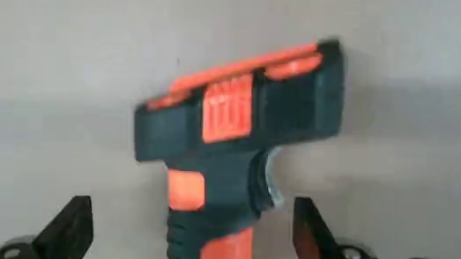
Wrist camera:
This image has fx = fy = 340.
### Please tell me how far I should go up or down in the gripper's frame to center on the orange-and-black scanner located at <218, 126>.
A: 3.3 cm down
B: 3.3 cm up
B

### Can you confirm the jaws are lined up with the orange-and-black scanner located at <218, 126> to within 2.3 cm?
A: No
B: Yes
A

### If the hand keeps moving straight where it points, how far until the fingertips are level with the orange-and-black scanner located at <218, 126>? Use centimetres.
0.9 cm.

